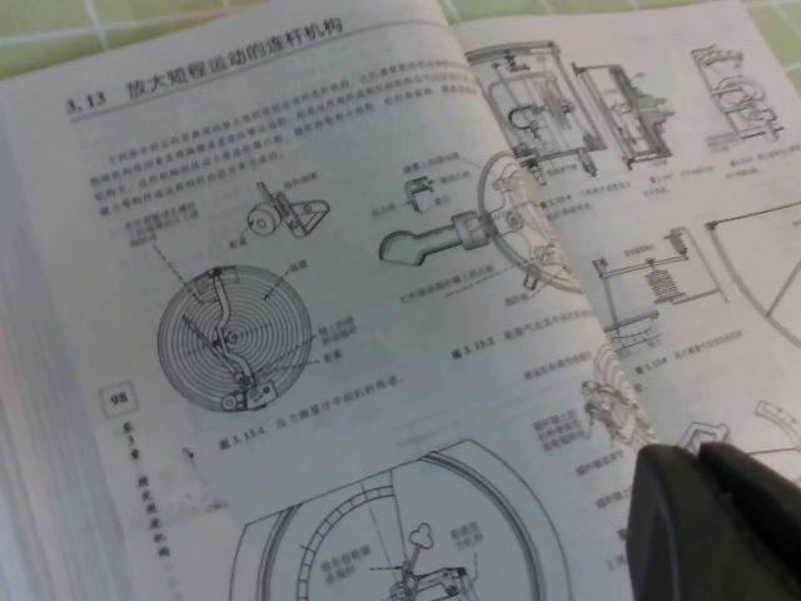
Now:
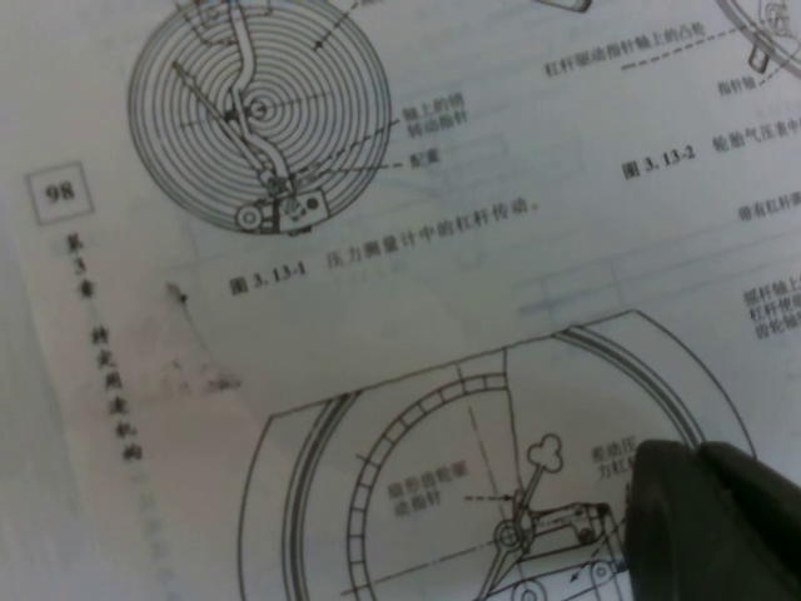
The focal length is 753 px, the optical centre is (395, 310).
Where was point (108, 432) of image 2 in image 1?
[149, 540]
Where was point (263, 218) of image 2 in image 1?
[237, 402]
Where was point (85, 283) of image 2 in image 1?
[134, 451]
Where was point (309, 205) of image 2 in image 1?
[264, 391]
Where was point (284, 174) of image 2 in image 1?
[249, 374]
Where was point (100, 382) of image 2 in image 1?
[144, 509]
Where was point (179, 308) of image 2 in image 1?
[189, 461]
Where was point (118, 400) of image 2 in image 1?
[154, 519]
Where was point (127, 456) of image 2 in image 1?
[160, 554]
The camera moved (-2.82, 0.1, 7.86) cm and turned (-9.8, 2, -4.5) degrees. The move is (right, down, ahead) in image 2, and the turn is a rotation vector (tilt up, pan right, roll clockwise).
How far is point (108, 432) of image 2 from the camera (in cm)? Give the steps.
Match in image 1: (149, 540)
Lens distortion: small
With the camera's turn undone = (149, 540) rotated by (9.8, -2, 4.5) degrees = (117, 387)
Disparity in y = 387 - 432 = -45 px
Pixels from centre = 387 - 310 = 77 px
Depth = (focal length * move down - pixels from centre * move ahead) / disparity = (753 * 0.1 - 77 * 7.86) / (-45) = (75.3 - 605.22) / (-45) = -529.92 / (-45) = 11.8 cm
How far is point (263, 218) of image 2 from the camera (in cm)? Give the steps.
Match in image 1: (237, 402)
Lens distortion: small
With the camera's turn undone = (237, 402) rotated by (9.8, -2, 4.5) degrees = (208, 259)
Disparity in x = 208 - 263 = -55 px
Pixels from centre = 208 - 395 = -187 px
Depth = (focal length * move right - pixels from centre * move ahead) / disparity = (753 * (-2.82) - (-187) * 7.86) / (-55) = (-2123.46 - (-1469.82)) / (-55) = -653.64 / (-55) = 11.9 cm
